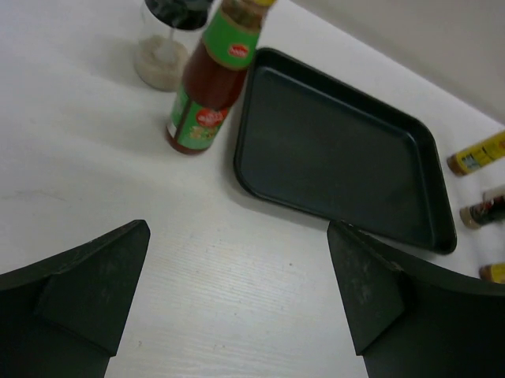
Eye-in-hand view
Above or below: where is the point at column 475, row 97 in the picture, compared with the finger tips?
In the picture, the point at column 475, row 97 is above the finger tips.
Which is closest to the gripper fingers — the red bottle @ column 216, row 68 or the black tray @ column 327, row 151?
It would be the red bottle.
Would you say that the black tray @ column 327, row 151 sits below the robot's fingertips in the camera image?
No.
